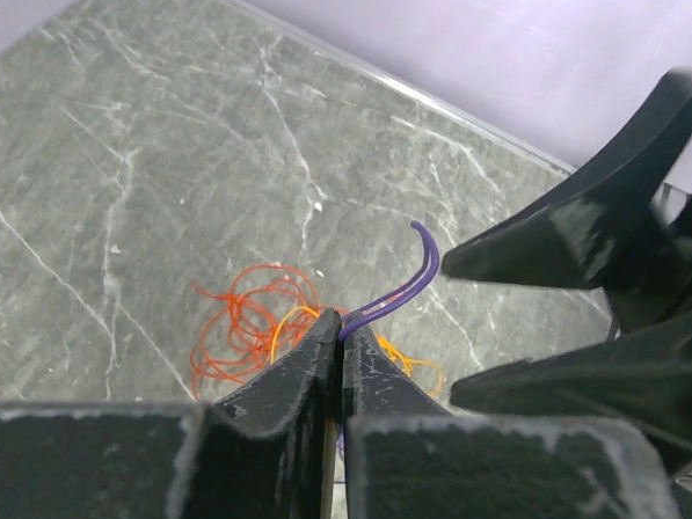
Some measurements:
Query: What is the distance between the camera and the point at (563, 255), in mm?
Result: 216 millimeters
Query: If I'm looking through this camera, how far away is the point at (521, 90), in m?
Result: 0.589 meters
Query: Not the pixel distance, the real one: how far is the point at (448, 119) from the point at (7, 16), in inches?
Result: 19.4 inches
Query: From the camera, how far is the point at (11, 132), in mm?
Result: 507 millimeters
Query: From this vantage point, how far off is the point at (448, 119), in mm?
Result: 596 millimeters
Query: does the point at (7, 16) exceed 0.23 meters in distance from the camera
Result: Yes
